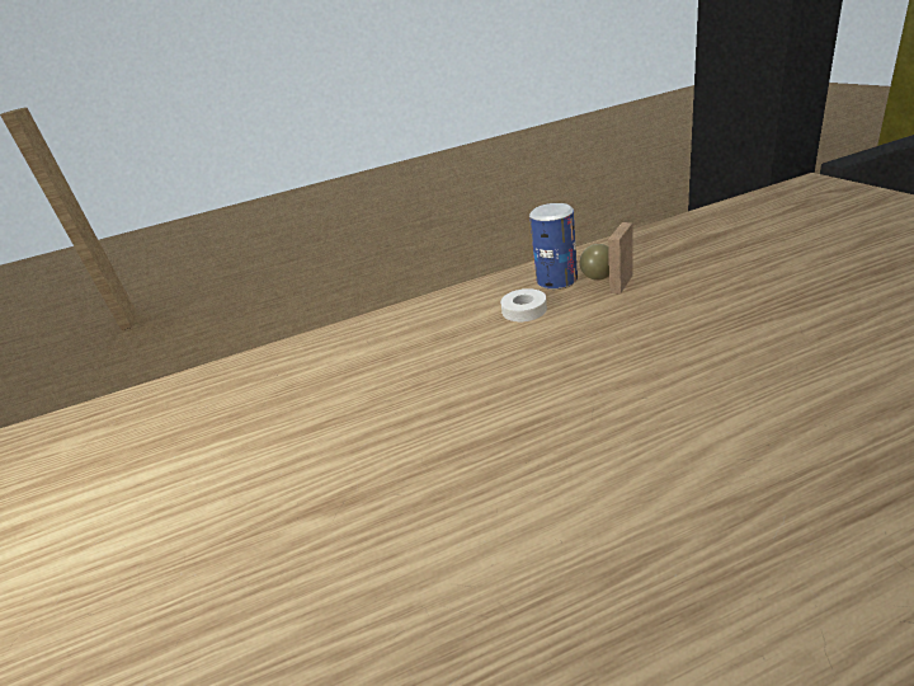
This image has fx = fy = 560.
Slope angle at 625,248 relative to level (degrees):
90
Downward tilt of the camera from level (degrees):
31
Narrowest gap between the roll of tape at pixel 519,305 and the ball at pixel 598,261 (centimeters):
8.3
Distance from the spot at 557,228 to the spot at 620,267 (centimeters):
10.8
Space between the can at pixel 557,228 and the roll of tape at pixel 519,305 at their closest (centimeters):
3.4
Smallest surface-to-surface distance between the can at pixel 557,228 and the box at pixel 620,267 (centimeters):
6.1
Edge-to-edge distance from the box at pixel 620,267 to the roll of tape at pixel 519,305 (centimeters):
9.8
